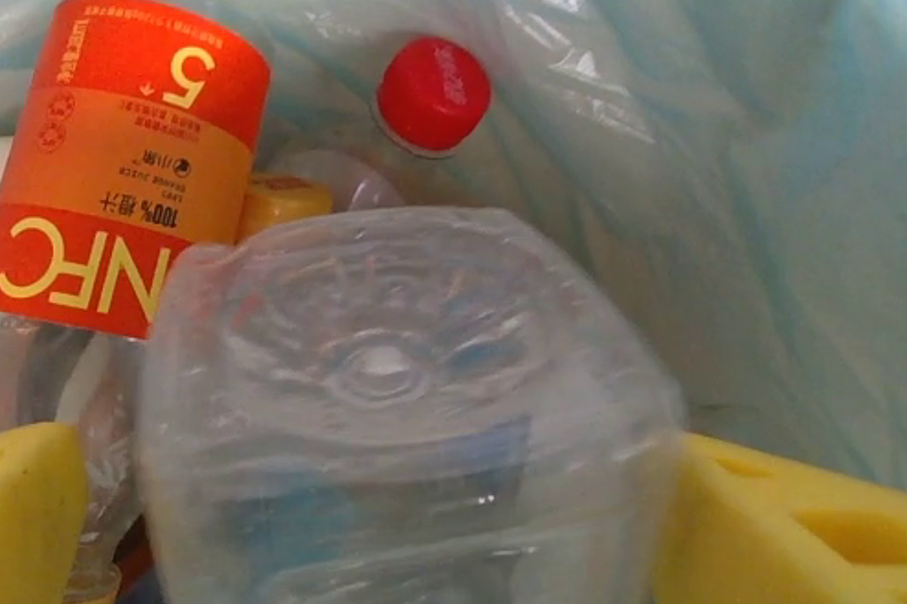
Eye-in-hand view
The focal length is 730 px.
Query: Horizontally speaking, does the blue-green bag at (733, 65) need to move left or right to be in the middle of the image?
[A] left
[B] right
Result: [A] left
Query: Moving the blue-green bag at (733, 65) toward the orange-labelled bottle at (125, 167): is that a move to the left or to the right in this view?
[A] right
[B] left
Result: [B] left
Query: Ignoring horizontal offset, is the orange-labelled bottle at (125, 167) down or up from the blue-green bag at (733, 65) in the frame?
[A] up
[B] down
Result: [B] down
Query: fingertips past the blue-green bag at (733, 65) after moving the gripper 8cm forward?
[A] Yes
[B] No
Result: [A] Yes
